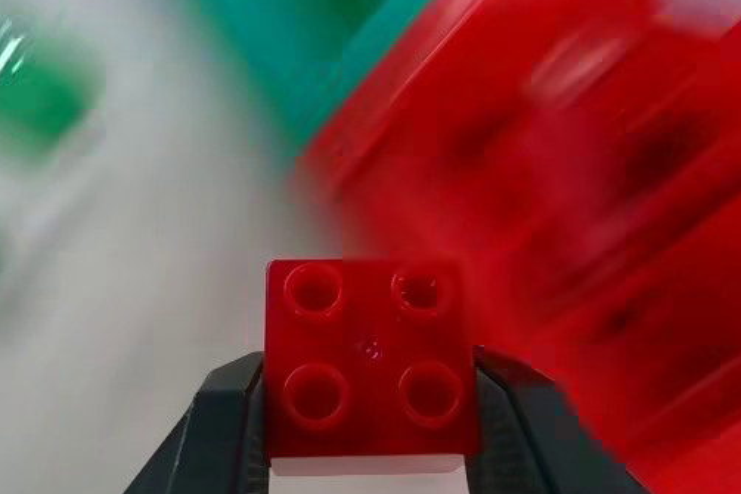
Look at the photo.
depth of the red block seen at x=366, y=342 (inches) ... 3
